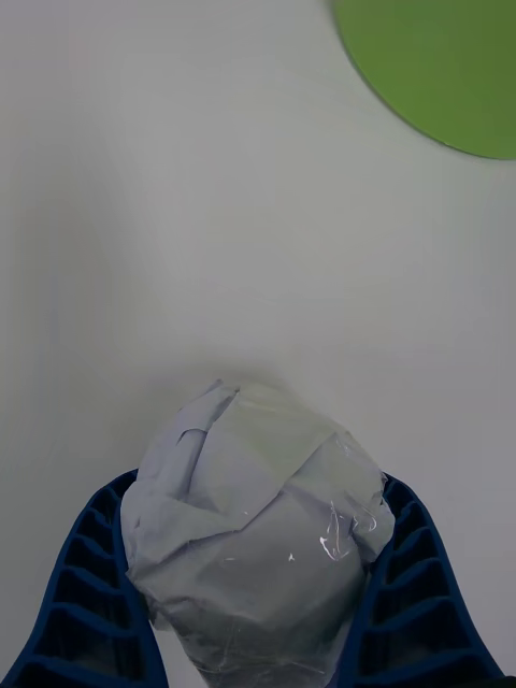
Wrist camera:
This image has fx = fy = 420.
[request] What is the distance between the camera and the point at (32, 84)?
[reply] Approximately 6.7 in
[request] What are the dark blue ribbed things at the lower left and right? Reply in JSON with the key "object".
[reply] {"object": "gripper fingers"}
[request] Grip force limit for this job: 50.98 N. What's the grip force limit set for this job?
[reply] 50.98 N
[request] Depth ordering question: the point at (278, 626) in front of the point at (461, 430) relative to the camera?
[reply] Yes
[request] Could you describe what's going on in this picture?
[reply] Two dark blue, ribbed gripper fingers hold a crumpled, whitish wrapped bundle above a plain pale surface. Part of a flat-looking green object with a curved edge shows in the top right corner.
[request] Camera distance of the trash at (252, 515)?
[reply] Approximately 3.3 in
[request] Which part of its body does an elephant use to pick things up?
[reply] An elephant picks things up with its trunk.
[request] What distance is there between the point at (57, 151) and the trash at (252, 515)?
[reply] Approximately 6.2 in
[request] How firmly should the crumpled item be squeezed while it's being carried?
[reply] Gently but securely
